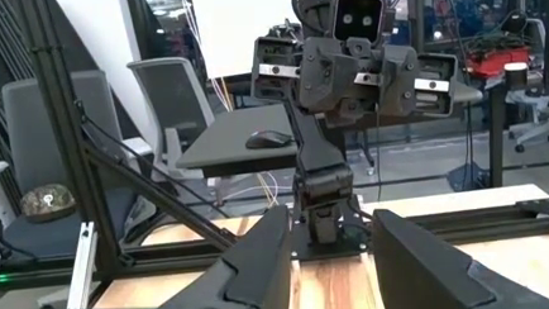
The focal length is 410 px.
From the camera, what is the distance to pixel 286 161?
3.428ft

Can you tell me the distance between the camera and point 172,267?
682mm

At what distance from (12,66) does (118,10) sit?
94.2cm

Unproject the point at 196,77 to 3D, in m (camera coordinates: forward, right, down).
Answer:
(2.080, -0.384, -0.384)

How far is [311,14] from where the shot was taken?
17.26 inches

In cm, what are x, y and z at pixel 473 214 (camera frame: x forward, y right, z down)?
(66.8, 33.7, 10.1)

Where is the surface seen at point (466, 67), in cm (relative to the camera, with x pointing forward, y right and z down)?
(258.4, 125.3, -56.6)

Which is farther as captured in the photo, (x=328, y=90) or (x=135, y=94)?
(x=135, y=94)

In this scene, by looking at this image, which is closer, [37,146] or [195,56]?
[37,146]

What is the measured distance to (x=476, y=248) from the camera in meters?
0.596

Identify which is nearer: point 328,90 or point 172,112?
point 328,90

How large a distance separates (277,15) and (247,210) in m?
1.508

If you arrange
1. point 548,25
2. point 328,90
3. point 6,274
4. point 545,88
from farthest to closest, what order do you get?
1. point 545,88
2. point 548,25
3. point 6,274
4. point 328,90

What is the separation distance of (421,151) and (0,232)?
3228 mm

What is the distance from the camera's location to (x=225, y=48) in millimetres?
3281

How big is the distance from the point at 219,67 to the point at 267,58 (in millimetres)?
3040

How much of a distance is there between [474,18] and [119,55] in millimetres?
2954

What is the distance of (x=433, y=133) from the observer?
3549mm

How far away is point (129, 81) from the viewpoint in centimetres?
337.2

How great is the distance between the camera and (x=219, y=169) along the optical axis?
1.074 metres

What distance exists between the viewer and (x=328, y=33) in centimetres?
39.0

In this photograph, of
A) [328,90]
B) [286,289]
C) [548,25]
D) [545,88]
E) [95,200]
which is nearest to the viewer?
[286,289]

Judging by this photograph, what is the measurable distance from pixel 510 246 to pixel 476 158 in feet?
8.743
